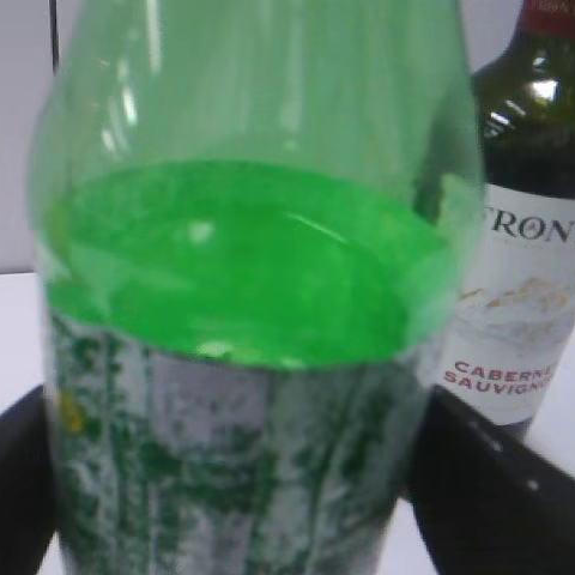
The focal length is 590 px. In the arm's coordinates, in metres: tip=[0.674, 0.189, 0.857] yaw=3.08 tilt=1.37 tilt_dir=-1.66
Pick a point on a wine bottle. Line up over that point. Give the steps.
Wine bottle: at (537, 240)
Going straight down, the gripper lands: below the image
Gap right in the image ≈ 0.088 m
Gap up in the image ≈ 0.071 m
Image right, in the arm's axes = (cos(yaw), sin(yaw)) = (cos(3.08), sin(3.08)) = (-0.998, 0.062)
Image up, in the arm's axes = (-sin(yaw), cos(yaw)) = (-0.062, -0.998)
Move = gap right · image right + gap up · image up = 0.088 · (-0.998, 0.062) + 0.071 · (-0.062, -0.998) = (-0.092, -0.065) m
Goal = tip + move = (0.674, 0.189) + (-0.092, -0.065) = (0.582, 0.124) m
Distance to move = √((-0.092)² + (-0.065)²) = 0.113 m
Already lined up (within 0.02 m)? 0.113 ≥ 0.02, so no
